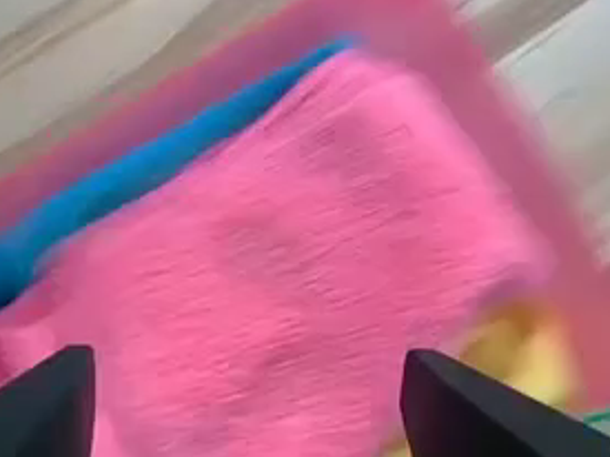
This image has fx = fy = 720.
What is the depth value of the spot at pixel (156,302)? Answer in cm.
17.4 cm.
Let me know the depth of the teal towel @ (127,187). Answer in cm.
19.6 cm.
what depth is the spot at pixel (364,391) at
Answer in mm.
183 mm.
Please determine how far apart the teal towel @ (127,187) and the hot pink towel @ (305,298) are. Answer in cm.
5.9 cm.
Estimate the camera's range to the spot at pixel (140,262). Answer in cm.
17.5 cm.
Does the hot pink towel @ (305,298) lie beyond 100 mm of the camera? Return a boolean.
True
